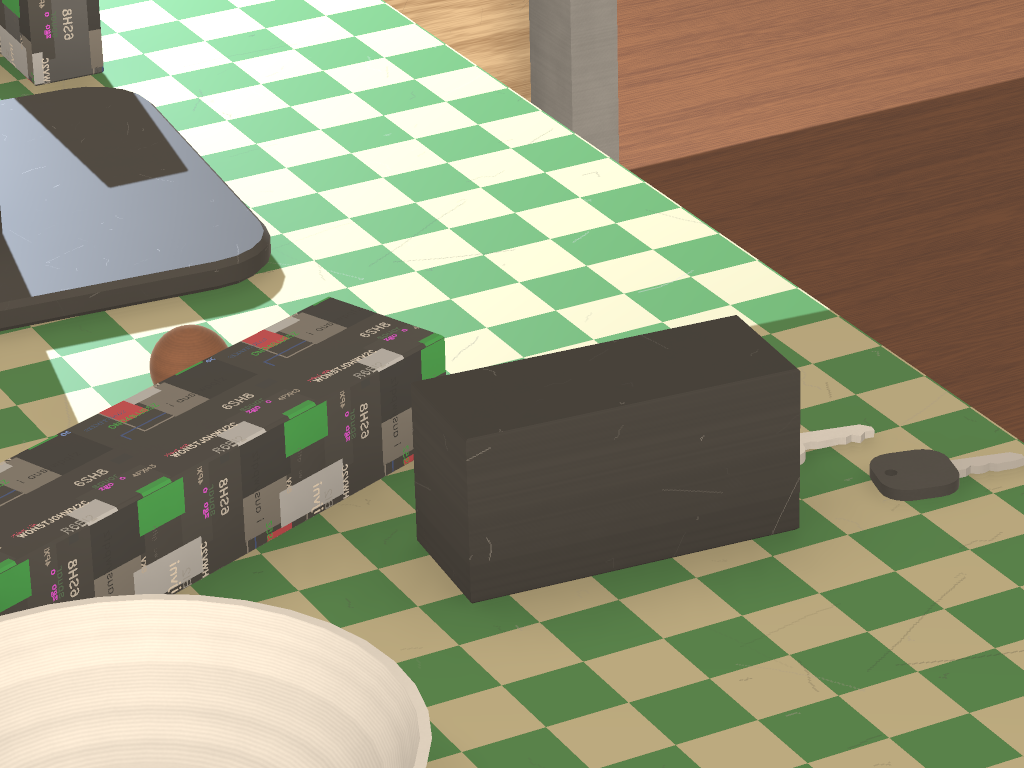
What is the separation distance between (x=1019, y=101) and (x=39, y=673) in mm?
2643

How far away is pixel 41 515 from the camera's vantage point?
1.123m

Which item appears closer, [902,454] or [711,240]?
[902,454]

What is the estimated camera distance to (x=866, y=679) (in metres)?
1.104

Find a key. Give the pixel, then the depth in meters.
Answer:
[931, 472], 1.204 meters

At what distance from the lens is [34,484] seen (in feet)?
3.739

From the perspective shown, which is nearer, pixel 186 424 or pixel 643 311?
pixel 186 424

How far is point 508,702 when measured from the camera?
1098mm

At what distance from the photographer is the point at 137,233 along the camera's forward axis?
1357 mm

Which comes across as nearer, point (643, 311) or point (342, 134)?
point (643, 311)

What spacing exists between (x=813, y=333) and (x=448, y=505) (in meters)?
0.196

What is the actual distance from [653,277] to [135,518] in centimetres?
26.6

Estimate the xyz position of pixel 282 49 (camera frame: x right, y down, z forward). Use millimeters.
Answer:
(-86, -125, 1530)

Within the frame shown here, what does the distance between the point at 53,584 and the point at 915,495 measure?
0.257 m

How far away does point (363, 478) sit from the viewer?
1209 mm

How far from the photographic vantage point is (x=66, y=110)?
1455mm

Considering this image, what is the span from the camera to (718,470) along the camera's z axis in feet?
3.810

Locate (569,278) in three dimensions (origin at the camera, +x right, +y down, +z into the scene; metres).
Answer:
(0.019, -0.035, 1.341)
